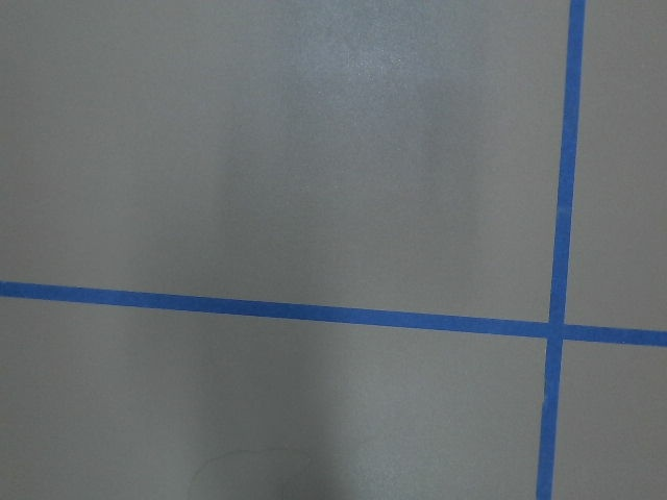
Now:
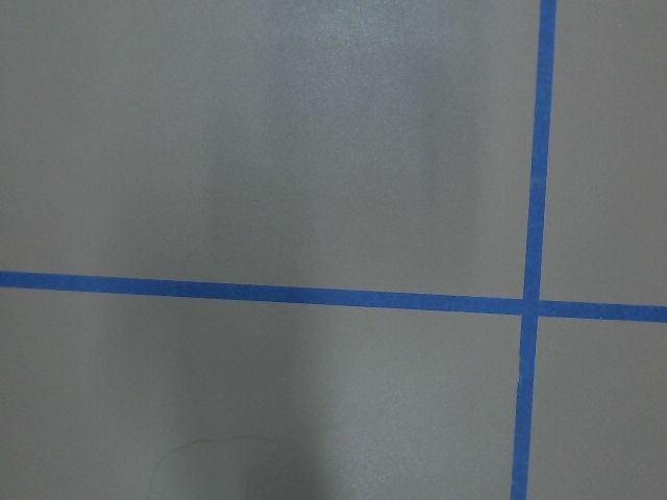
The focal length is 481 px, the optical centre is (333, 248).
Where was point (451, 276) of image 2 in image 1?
[480, 299]
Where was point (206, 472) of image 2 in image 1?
[242, 481]
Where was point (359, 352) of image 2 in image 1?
[390, 370]
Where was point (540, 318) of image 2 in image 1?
[565, 341]
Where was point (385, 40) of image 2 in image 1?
[420, 76]
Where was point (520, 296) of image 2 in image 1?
[545, 320]
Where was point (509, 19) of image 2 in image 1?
[537, 58]
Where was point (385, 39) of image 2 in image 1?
[420, 75]
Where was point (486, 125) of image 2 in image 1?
[514, 157]
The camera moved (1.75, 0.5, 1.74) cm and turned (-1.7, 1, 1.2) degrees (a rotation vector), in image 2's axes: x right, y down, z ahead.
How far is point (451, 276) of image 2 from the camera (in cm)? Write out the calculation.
Same point in image 1: (480, 299)
Lens distortion: small
With the camera's turn undone = (480, 299) rotated by (1.7, -1, -1.2) degrees = (471, 281)
Parallax in x = 471 − 451 = 20 px
Pixels from centre = 471 − 333 = 138 px
Depth = (focal length × move right − pixels from centre × move ahead) / parallax = (481 × 1.75 − 138 × 1.74) / 20 = (841.75 − 240.12) / 20 = 601.63 / 20 = 30.1 cm
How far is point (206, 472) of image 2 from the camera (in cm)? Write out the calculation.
Same point in image 1: (242, 481)
Lens distortion: small
With the camera's turn undone = (242, 481) rotated by (1.7, -1, -1.2) degrees = (239, 466)
Parallax in x = 239 − 206 = 33 px
Pixels from centre = 239 − 333 = -94 px
Depth = (focal length × move right − pixels from centre × move ahead) / parallax = (481 × 1.75 − (-94) × 1.74) / 33 = (841.75 − (-163.56)) / 33 = 1005.31 / 33 = 30.5 cm
